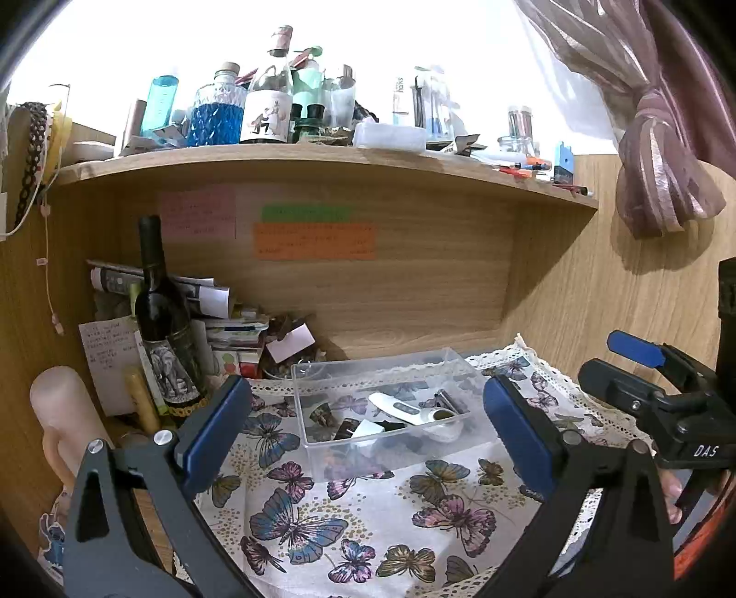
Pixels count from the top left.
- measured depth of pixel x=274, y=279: 459mm
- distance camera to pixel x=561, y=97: 375mm
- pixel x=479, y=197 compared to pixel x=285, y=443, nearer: pixel x=285, y=443
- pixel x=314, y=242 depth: 458mm
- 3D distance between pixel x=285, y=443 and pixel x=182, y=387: 146mm
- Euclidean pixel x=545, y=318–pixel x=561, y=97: 479mm
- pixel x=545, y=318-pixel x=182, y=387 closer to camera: pixel x=182, y=387
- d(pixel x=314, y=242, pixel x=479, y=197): 332mm
